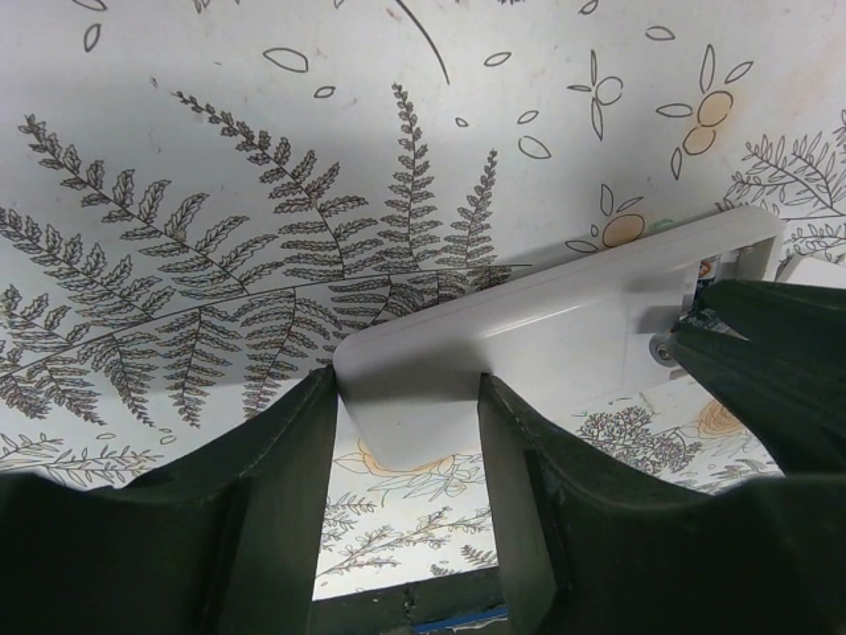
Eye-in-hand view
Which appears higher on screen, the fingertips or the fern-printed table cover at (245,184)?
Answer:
the fern-printed table cover at (245,184)
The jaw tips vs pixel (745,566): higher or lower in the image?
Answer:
higher
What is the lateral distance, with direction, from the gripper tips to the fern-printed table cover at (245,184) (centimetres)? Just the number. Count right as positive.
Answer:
-3.6
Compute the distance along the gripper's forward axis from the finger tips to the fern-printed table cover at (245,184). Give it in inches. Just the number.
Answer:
0.6
